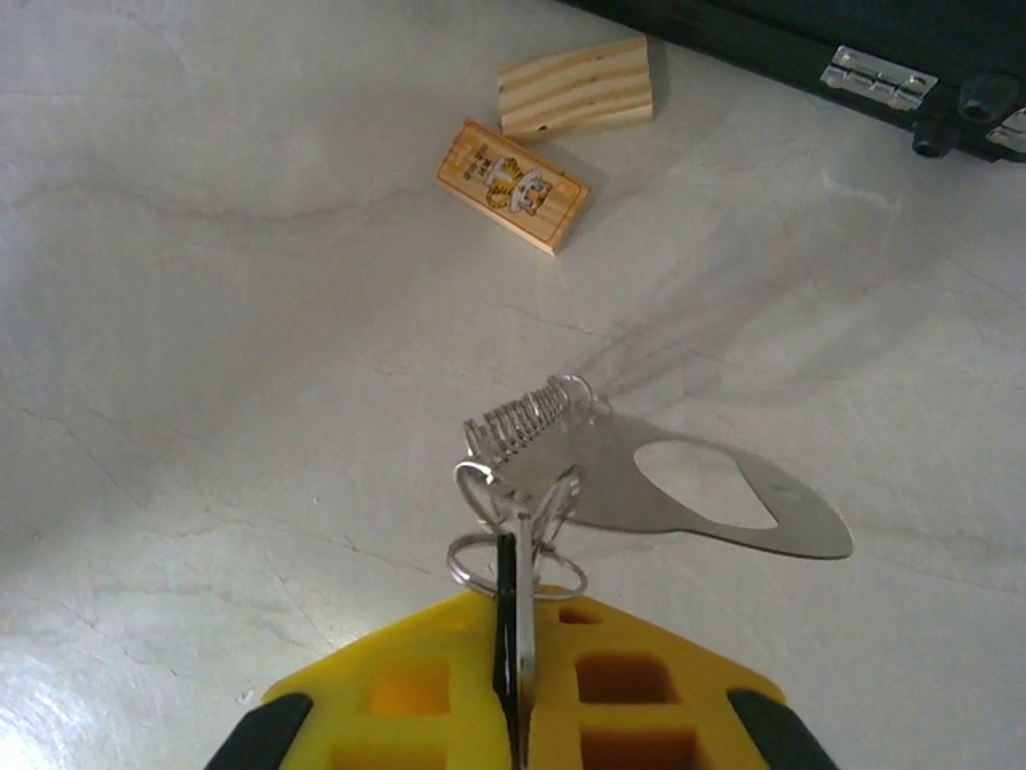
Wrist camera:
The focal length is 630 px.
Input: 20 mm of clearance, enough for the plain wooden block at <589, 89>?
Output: no
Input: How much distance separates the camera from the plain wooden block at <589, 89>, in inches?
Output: 9.7 in
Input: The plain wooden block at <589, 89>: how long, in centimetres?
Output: 5.9 cm
